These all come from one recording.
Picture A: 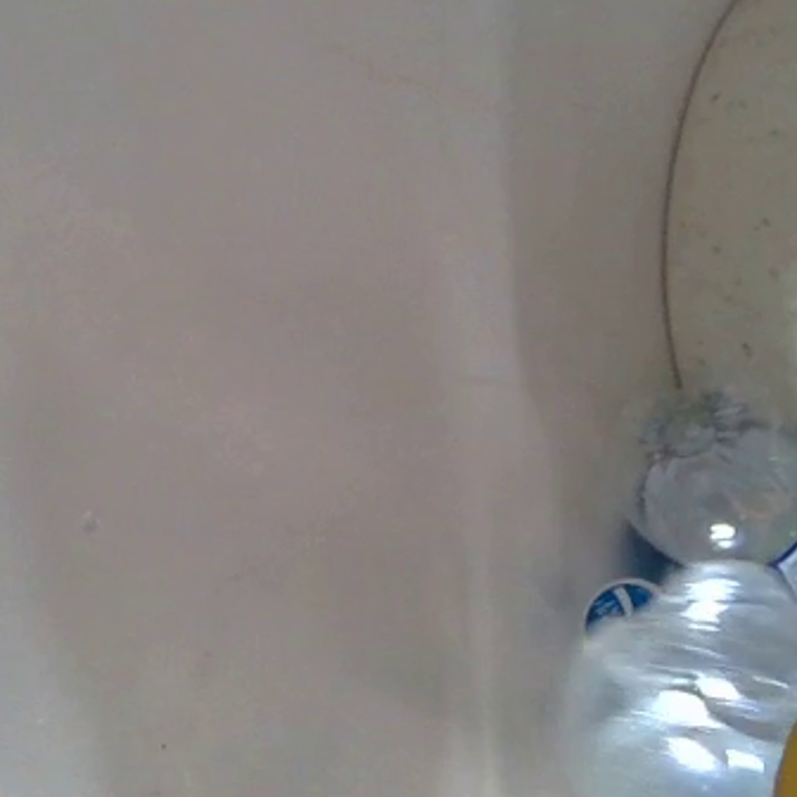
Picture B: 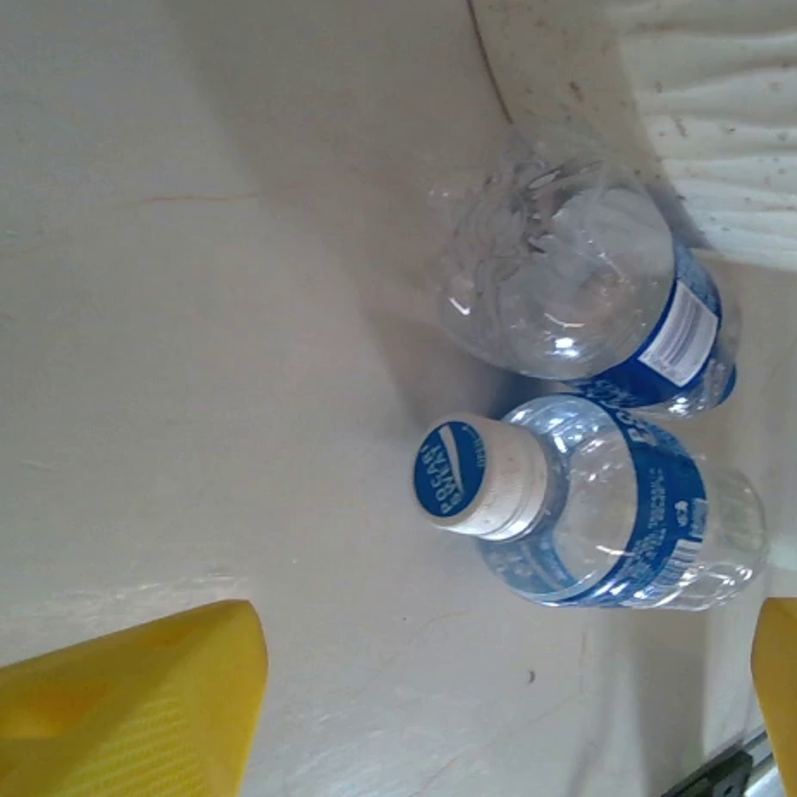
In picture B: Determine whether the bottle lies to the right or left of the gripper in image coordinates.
Right.
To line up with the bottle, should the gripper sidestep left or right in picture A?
Right.
